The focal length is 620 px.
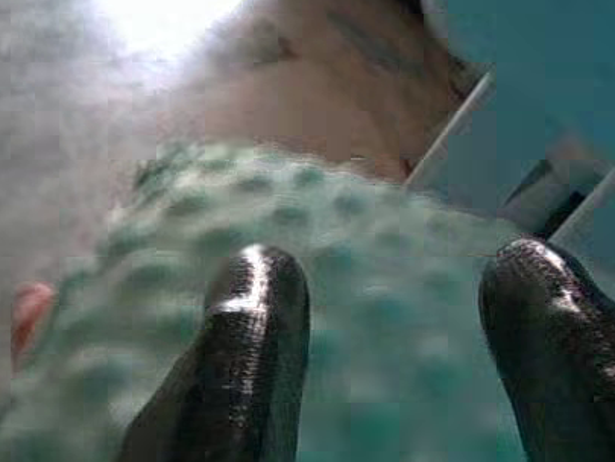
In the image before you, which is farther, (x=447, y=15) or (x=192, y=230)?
(x=447, y=15)

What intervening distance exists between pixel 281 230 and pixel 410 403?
0.195 ft

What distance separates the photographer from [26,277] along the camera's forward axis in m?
0.640

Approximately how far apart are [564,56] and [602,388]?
0.770 ft

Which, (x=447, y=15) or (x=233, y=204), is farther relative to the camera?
(x=447, y=15)

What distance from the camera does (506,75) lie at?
268 millimetres

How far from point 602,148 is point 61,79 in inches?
29.45

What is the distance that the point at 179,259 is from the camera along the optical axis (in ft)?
0.515

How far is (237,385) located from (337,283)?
89 mm

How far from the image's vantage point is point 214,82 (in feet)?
3.323

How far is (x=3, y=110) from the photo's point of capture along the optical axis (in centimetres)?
77.3

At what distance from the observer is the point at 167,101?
3.031ft

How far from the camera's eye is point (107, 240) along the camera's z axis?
180 mm

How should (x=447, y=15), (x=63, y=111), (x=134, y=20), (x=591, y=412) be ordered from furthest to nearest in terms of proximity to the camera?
1. (x=134, y=20)
2. (x=63, y=111)
3. (x=447, y=15)
4. (x=591, y=412)

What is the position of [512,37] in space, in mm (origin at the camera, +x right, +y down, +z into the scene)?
(88, -84, 260)

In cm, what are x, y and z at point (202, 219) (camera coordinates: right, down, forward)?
(-2.8, -0.3, 16.8)

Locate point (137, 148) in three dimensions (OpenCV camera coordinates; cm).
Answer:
(-22.4, -11.0, 83.7)

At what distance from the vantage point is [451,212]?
19.6 centimetres

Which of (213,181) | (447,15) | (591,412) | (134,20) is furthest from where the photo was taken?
(134,20)

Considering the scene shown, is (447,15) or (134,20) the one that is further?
(134,20)

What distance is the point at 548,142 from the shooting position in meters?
0.290

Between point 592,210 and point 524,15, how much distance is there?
130mm
